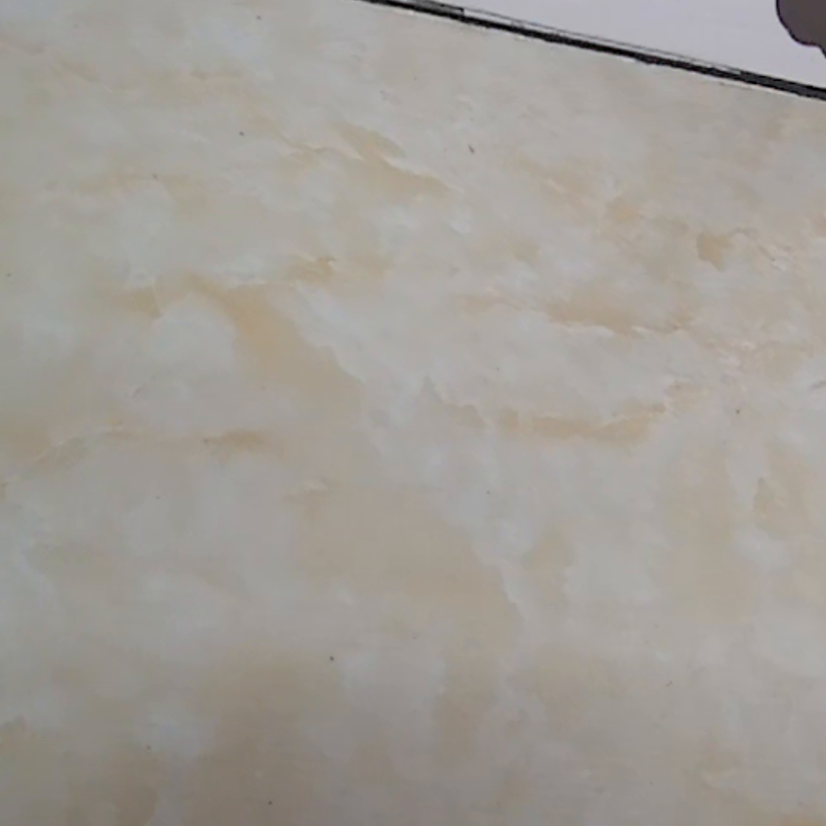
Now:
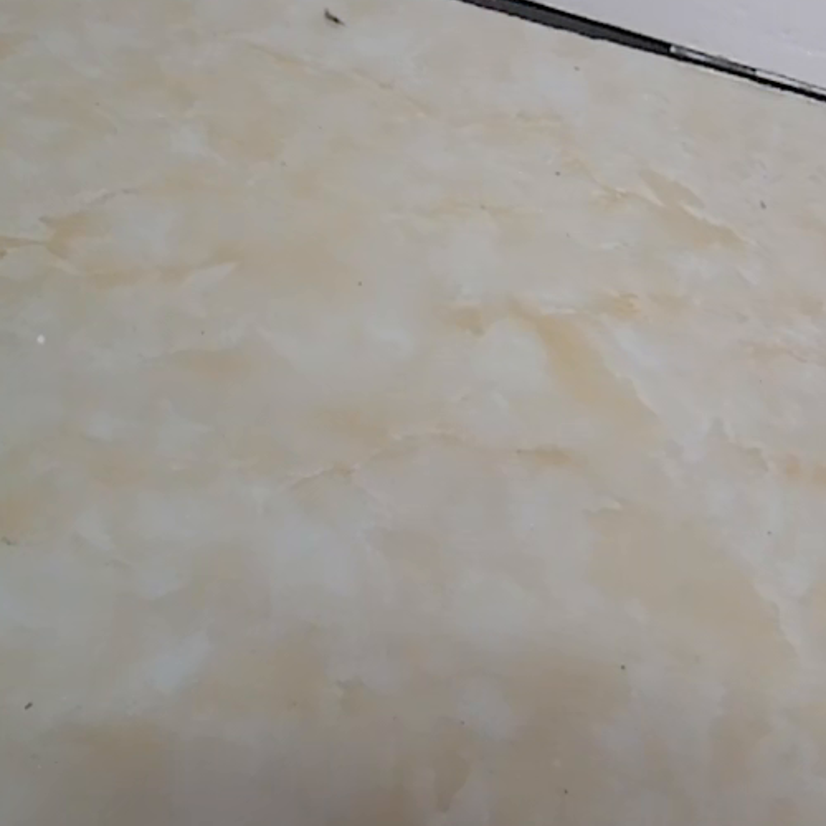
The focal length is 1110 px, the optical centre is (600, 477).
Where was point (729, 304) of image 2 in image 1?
[435, 257]
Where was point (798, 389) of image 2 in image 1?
[513, 338]
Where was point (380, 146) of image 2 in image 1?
[29, 118]
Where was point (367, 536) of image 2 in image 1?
[27, 555]
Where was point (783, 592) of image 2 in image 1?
[504, 552]
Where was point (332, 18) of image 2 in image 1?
out of view
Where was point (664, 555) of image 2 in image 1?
[373, 531]
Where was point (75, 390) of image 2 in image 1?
out of view
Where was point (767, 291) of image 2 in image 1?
[476, 240]
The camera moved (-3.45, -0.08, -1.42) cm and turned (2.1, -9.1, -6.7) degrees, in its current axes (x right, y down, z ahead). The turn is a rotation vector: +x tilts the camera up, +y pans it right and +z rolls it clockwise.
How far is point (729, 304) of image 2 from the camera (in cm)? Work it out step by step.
Same point in image 1: (435, 257)
Lens distortion: small, but non-square pixels can throw off triangulation
Depth ≈ 40.2 cm
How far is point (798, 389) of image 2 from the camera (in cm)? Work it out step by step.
Same point in image 1: (513, 338)
Lens distortion: small, but non-square pixels can throw off triangulation
Depth ≈ 38.2 cm
